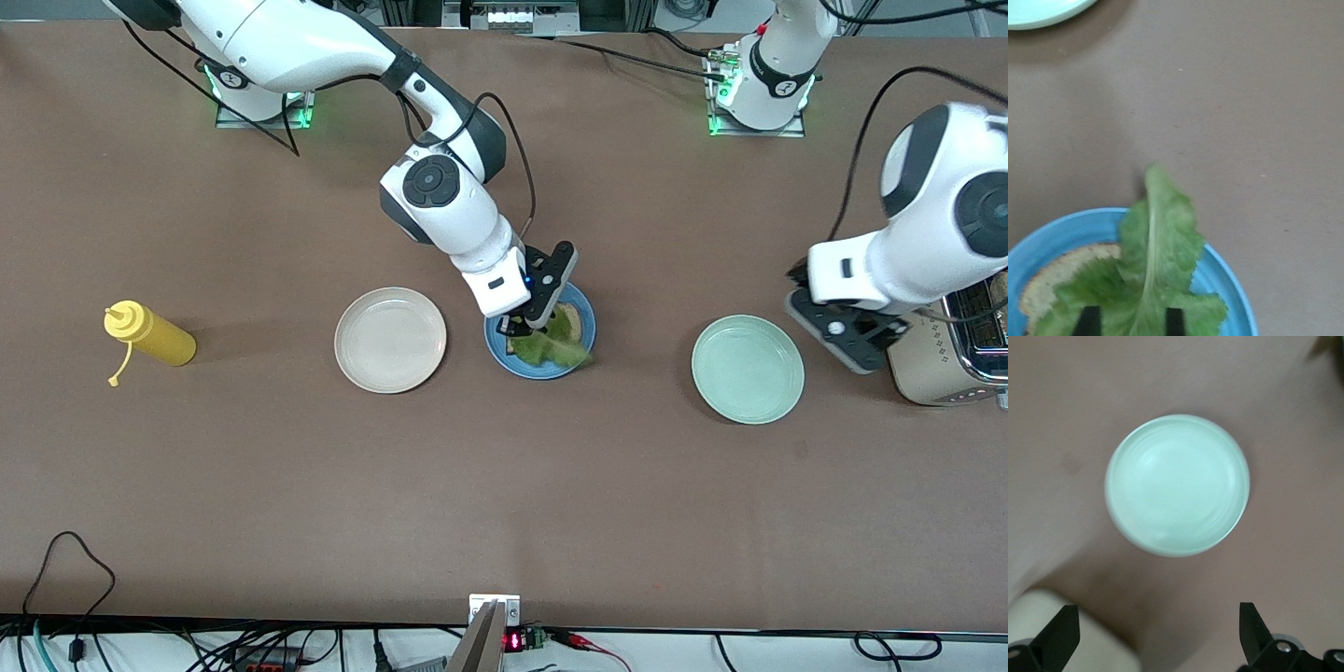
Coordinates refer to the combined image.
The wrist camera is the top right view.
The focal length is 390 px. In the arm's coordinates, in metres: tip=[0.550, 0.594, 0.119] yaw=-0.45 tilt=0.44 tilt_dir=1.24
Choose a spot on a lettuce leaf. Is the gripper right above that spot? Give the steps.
Lettuce leaf: pixel (1147, 290)
Where the gripper would land: (1149, 328)
Gap right in the picture ~ -0.001 m
Gap up in the picture ~ 0.024 m
Picture right, in the arm's axes = (cos(yaw), sin(yaw)) = (cos(-0.45), sin(-0.45)) = (0.900, -0.435)
Picture up, in the arm's axes = (-sin(yaw), cos(yaw)) = (0.435, 0.900)
Move = gap right * picture right + gap up * picture up = -0.001 * (0.900, -0.435) + 0.024 * (0.435, 0.900) = (0.010, 0.022) m
Target = tip + move = (0.550, 0.594) + (0.010, 0.022) = (0.560, 0.616) m
Distance to move = sqrt(0.010**2 + 0.022**2) = 0.024 m
Lined up (within 0.02 m)? 0.024 >= 0.02, so no
